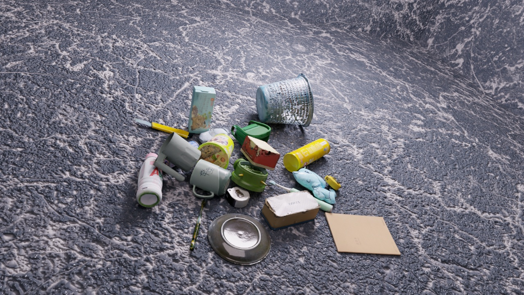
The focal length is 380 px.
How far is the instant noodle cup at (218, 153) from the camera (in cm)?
125.0
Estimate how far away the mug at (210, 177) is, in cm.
113.8
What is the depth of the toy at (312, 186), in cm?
128.1
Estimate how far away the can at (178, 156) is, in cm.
121.8
